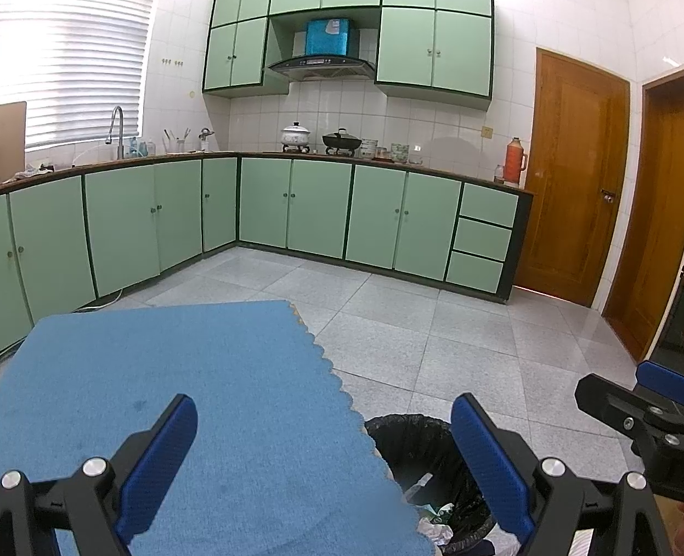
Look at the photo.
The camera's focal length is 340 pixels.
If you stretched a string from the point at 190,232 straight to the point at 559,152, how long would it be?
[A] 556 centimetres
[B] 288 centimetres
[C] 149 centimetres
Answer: B
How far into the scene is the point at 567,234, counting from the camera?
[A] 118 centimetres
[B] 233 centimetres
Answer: B
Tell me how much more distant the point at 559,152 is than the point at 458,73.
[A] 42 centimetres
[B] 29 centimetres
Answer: B
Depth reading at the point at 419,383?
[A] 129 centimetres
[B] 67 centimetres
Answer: A
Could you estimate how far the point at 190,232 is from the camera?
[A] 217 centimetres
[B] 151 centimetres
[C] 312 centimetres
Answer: A
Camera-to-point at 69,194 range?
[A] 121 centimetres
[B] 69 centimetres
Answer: A
